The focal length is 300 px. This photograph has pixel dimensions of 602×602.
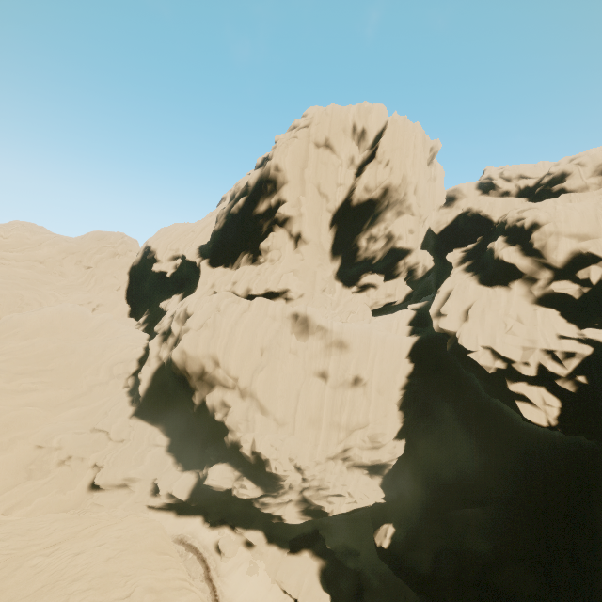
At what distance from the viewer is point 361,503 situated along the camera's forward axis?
1986cm

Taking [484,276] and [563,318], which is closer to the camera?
[563,318]

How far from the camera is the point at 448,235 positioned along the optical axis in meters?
39.8

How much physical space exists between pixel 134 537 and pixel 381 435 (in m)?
15.1

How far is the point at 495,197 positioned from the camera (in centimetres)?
4012

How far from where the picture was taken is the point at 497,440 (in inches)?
729

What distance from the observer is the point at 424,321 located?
95.8 feet

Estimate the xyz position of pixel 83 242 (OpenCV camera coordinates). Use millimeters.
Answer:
(-34228, -9241, 47312)

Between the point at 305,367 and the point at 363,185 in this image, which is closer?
the point at 305,367

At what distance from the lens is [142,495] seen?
23234mm

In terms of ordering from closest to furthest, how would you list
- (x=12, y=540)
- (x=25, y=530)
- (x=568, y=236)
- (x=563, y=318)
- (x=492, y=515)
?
(x=12, y=540) → (x=25, y=530) → (x=492, y=515) → (x=563, y=318) → (x=568, y=236)

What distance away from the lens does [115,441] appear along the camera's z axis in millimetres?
25266

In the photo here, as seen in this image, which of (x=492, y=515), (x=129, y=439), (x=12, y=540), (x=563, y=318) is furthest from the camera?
(x=129, y=439)

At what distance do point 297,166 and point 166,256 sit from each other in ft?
78.3

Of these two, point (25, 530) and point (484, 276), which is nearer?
point (25, 530)

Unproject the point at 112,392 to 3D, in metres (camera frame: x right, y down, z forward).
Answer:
(-18.41, 8.95, 29.38)

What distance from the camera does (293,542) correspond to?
2345cm

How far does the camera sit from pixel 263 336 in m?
22.7

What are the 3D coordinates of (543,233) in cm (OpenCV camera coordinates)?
(1919, -533, 2384)

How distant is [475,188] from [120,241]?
5544 centimetres

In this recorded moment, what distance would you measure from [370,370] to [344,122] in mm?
22440

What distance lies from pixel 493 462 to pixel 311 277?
62.1 feet

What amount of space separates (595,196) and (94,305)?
5790 cm
